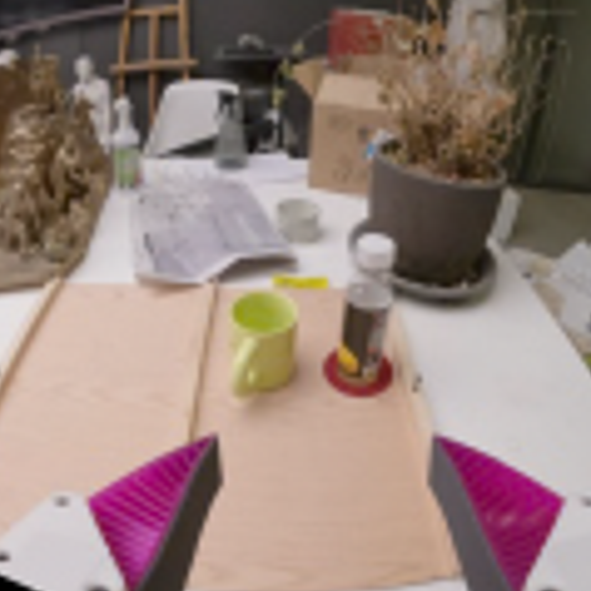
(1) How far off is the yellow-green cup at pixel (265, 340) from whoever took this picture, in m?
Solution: Roughly 0.47 metres from the viewpoint.
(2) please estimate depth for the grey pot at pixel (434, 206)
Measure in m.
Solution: It's 0.60 metres away.
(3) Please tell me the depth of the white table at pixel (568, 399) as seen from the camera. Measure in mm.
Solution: Around 511 millimetres.
